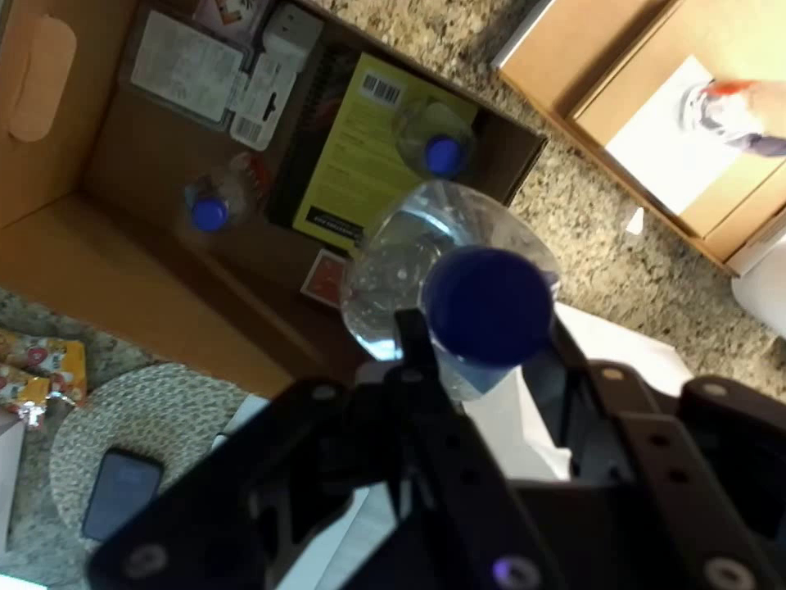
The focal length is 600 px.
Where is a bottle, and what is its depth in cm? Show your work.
Location: (770, 117)
Opposite edges: (766, 80), (766, 156)
Size in the image = 156 - 80 = 76 px
Real size ≈ 7.1 cm
Distance from the camera = focal length × real size / size in the image = 600 × 7.1 / 76 = 56.1 cm
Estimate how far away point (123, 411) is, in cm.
71.0
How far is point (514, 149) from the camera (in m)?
0.507
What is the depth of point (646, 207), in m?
0.705
